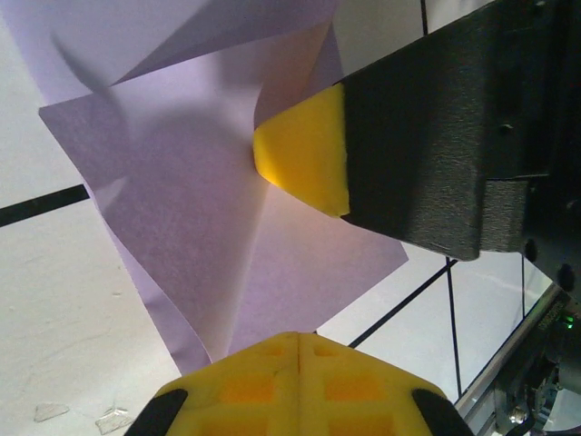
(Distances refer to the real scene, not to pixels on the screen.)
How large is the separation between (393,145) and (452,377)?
0.20 metres

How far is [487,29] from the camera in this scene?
0.07 meters

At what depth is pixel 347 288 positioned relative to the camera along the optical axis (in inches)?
6.06

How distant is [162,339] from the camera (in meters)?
0.11

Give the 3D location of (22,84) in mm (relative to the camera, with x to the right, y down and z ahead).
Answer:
(-60, -30, 80)

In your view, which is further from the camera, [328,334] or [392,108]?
[328,334]

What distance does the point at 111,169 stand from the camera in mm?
93

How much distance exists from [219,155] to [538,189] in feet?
0.29

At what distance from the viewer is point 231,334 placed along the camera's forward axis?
0.12 m

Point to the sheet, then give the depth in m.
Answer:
(182, 200), 0.105 m

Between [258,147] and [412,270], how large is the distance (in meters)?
0.11

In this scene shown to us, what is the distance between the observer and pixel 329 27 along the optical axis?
0.13 metres

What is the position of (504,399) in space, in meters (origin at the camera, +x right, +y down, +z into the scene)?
(0.162, 0.134, 0.267)

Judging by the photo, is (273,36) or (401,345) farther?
(401,345)

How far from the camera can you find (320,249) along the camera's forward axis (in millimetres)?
141

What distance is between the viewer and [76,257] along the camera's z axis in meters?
0.09

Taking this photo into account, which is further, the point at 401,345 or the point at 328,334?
the point at 401,345

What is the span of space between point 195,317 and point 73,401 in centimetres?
3.8
